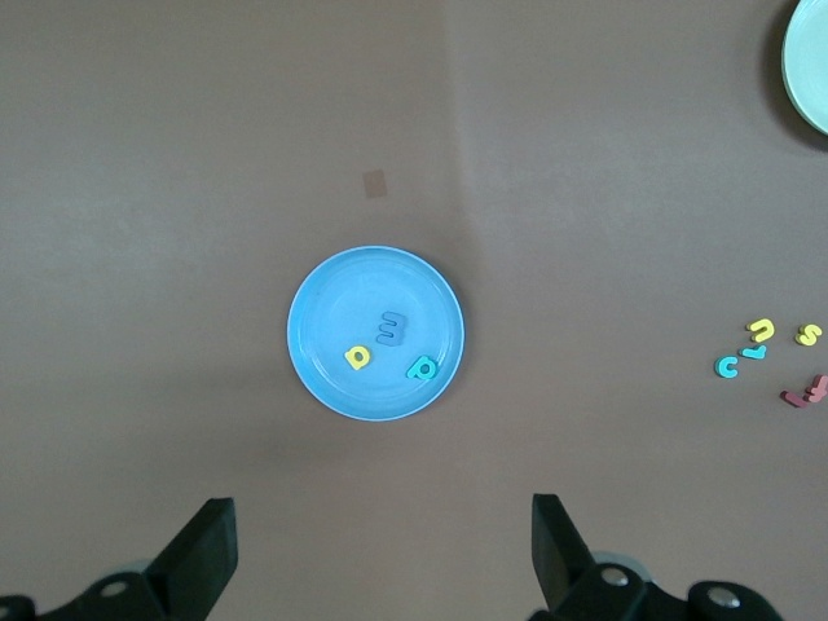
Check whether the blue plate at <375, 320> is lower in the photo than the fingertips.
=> No.
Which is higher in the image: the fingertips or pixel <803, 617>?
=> The fingertips.
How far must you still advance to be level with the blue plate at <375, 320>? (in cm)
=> 41.6 cm.
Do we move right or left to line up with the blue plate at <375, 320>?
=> Left.
